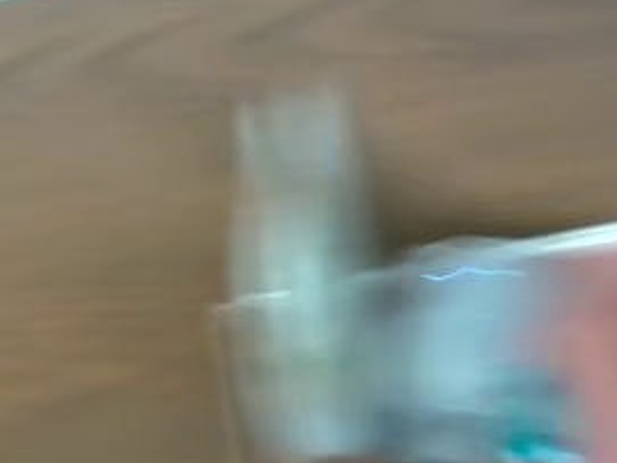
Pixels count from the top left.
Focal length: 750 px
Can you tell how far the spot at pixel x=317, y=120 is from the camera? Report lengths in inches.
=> Its depth is about 19.3 in.
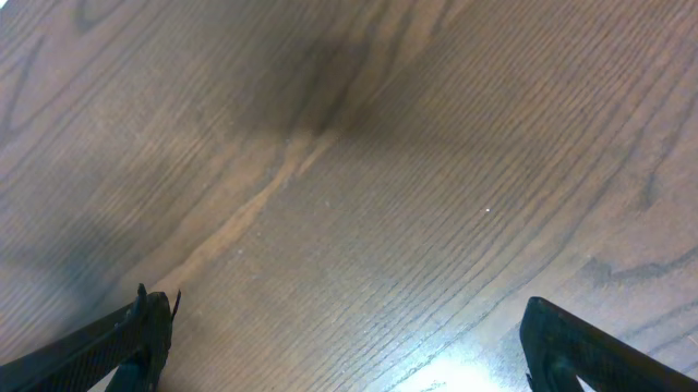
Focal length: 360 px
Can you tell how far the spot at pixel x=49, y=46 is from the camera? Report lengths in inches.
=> Its depth is about 13.4 in.
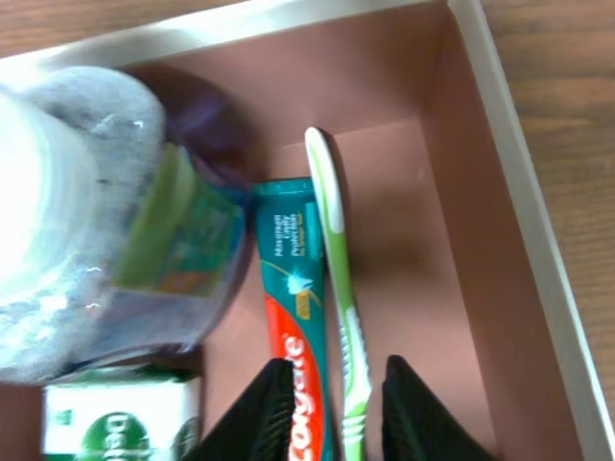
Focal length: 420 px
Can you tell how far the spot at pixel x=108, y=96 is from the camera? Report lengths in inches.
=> Its depth is about 4.2 in.
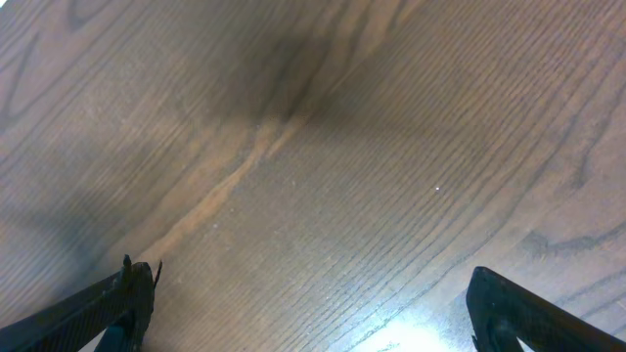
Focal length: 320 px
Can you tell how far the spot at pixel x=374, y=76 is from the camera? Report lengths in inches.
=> Its depth is about 10.2 in.
